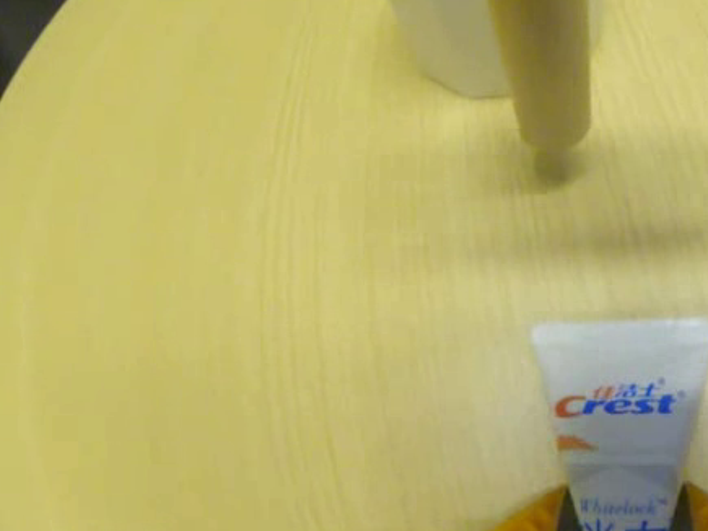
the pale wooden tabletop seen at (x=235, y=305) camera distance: 8.3in
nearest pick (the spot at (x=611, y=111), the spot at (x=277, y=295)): the spot at (x=611, y=111)
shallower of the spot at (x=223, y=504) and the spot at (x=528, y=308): the spot at (x=528, y=308)
